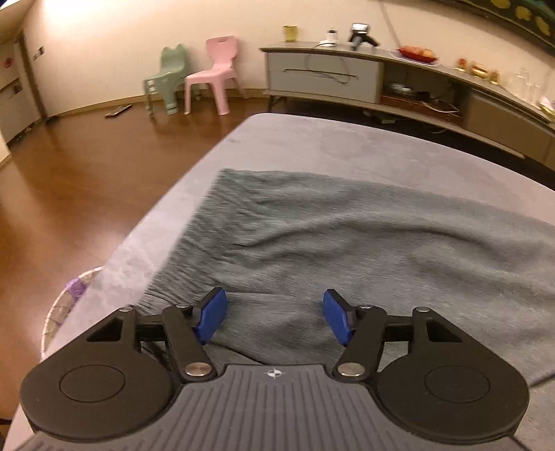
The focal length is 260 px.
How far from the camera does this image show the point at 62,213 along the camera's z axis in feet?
3.462

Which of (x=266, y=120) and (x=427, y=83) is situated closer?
(x=266, y=120)

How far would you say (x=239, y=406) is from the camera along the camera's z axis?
0.162 ft

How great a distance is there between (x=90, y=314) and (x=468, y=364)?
233 mm

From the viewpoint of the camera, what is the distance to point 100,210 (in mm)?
1034

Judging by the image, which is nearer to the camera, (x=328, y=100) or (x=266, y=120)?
(x=266, y=120)

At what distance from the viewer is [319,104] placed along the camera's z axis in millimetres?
1558

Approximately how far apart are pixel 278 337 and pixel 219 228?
0.298 ft

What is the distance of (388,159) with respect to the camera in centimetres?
26.8

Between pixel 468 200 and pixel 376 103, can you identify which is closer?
pixel 468 200

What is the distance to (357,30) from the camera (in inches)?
39.69

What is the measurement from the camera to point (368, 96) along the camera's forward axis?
1166 millimetres

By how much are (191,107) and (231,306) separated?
2039 millimetres

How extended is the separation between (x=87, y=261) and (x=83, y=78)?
2.965 meters

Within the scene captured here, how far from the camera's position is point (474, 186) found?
0.231 metres

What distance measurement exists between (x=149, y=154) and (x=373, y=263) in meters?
1.492

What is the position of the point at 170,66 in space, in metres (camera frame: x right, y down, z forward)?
(-0.889, -1.431, 1.747)

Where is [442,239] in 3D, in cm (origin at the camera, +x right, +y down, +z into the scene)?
(13.6, 0.5, 17.9)

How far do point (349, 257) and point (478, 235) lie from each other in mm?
126

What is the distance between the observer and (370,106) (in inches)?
46.61

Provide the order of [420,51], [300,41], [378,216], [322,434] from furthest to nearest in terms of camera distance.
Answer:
[300,41] → [420,51] → [378,216] → [322,434]

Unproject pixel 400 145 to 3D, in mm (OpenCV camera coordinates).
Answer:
(161, -113, 291)

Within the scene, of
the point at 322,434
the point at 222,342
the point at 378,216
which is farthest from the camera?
the point at 378,216
